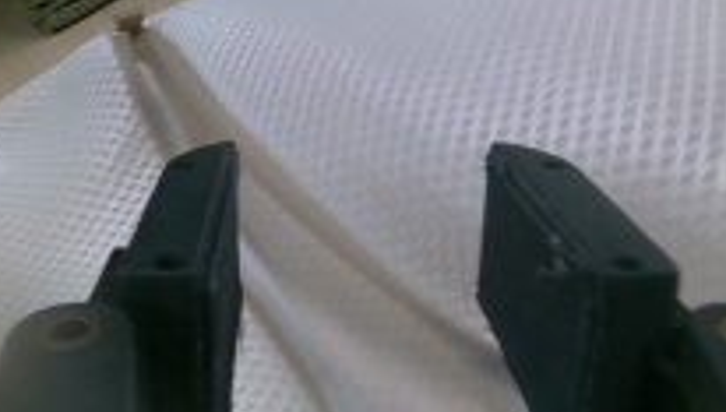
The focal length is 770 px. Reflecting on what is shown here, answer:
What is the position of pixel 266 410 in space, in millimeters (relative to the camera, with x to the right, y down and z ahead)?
(-23, 47, 180)

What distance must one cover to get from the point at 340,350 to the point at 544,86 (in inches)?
2.98

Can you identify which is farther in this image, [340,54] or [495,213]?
[340,54]

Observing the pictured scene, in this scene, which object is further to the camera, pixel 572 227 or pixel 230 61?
pixel 230 61

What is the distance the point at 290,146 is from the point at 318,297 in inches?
1.51

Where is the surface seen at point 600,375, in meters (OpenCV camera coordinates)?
(0.023, 0.016, 0.077)

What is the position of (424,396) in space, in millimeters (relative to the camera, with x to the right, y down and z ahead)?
(13, 40, 169)

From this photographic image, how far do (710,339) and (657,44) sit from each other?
0.115m

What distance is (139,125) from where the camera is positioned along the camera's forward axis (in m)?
0.225

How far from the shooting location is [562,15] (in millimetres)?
187

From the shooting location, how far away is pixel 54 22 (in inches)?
11.54

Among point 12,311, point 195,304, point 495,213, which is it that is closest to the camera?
point 195,304

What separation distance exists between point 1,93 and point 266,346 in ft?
0.550

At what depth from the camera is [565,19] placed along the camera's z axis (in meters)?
0.185

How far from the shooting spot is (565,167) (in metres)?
0.101

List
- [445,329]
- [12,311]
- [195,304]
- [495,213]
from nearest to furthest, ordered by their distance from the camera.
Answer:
[195,304] < [495,213] < [445,329] < [12,311]

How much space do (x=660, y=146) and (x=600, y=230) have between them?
0.264 feet

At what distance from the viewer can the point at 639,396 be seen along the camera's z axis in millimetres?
79

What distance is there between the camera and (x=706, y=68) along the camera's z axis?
0.163 metres

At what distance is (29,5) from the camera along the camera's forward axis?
0.934ft

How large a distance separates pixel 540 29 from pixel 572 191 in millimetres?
102

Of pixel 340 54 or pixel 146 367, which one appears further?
pixel 340 54

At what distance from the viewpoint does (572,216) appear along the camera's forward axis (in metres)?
0.086
